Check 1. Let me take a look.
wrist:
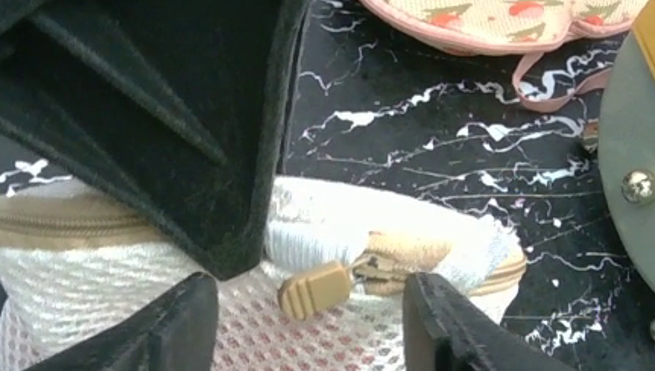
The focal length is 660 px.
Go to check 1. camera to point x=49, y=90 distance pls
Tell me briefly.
Depth: 124mm.
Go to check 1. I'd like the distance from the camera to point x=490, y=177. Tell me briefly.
454mm, roughly.
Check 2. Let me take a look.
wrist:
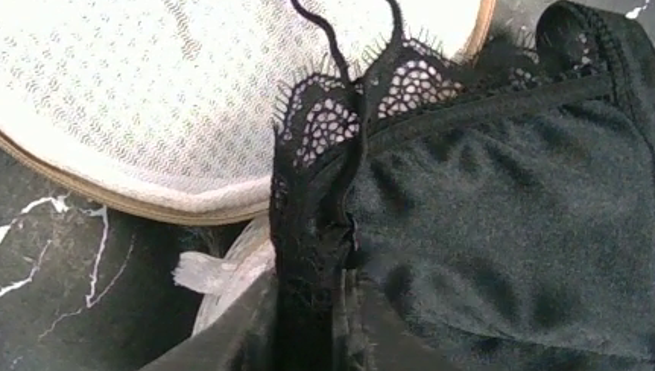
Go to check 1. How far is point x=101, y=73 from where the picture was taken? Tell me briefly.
114mm.
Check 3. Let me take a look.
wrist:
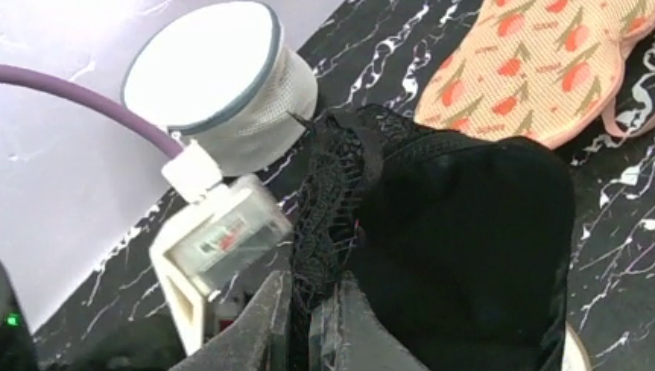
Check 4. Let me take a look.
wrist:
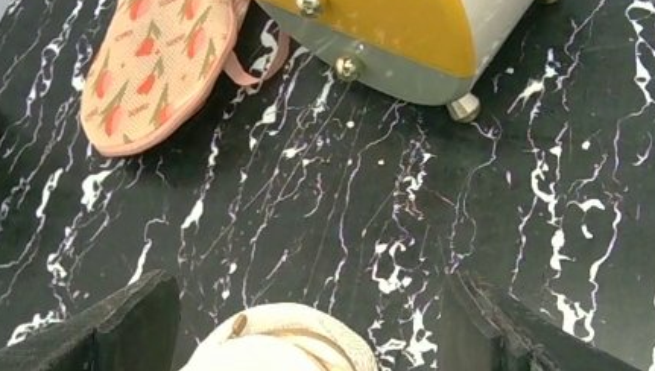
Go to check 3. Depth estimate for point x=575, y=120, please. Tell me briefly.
Around 488mm.
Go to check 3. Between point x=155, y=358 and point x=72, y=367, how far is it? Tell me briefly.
Approximately 34mm.
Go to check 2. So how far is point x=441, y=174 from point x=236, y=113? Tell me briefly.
Roughly 66mm.
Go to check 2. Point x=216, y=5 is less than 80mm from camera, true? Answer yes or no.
No
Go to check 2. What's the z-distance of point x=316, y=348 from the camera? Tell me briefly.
It's roughly 129mm from the lens.
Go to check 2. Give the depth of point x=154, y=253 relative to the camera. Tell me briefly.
The camera is 200mm from point x=154, y=253.
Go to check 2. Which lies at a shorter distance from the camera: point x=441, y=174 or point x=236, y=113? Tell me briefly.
I'd say point x=441, y=174.
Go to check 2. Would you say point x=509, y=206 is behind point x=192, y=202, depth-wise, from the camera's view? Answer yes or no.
No
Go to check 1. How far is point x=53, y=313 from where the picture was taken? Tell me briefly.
That's 160mm.
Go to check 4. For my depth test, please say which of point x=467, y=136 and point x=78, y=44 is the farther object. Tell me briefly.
I think point x=78, y=44.
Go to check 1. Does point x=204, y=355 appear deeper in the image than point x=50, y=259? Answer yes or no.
No
